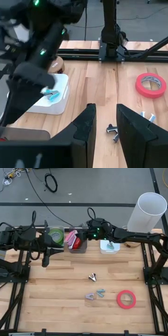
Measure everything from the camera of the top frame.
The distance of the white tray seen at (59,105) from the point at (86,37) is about 2236 mm.
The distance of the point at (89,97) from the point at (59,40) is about 342 mm.
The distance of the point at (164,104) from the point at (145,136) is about 562 mm.
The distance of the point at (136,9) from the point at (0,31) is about 3560 mm.
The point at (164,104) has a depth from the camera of 545 mm.
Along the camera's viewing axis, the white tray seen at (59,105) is 522 mm out.
